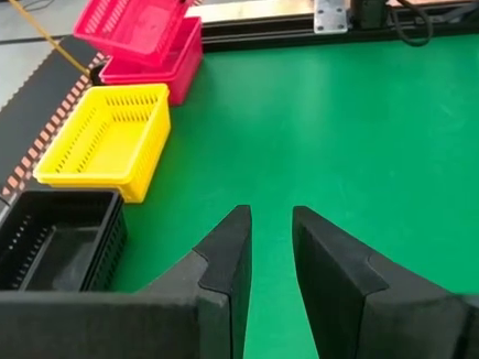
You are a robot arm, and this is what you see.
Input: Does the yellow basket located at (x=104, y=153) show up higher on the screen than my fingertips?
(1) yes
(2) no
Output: 1
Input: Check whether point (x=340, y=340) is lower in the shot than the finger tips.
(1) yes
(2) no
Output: 1
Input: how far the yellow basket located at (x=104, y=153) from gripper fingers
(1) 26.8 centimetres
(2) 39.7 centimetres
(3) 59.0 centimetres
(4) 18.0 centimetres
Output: 2
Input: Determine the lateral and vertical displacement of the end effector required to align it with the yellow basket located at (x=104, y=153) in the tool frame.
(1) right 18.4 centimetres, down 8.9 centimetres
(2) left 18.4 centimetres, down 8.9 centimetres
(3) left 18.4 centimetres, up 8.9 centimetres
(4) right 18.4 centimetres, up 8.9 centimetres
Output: 2
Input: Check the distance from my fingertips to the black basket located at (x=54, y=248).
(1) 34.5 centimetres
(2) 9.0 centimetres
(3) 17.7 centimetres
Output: 1
